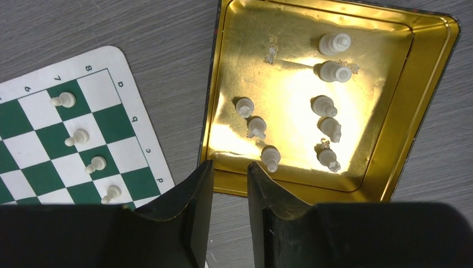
Could you estimate how far the board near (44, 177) is from the fingertips of the gripper? 26.1 centimetres.
how far the gold tray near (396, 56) from gripper fingers 19.0 centimetres.
